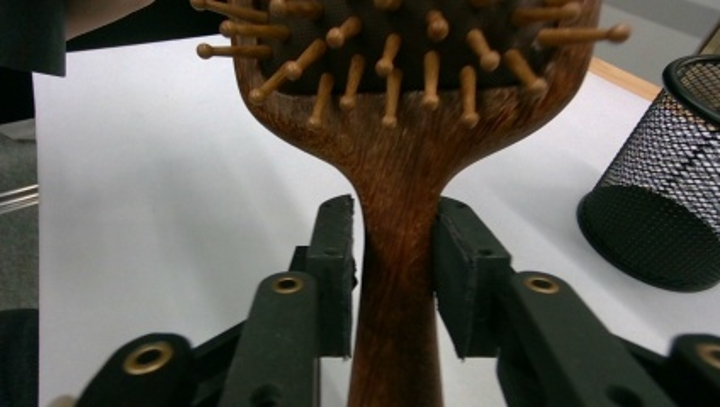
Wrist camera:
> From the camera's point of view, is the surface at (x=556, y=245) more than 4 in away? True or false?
True.
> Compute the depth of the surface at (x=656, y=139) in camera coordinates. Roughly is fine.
Approximately 0.18 m.
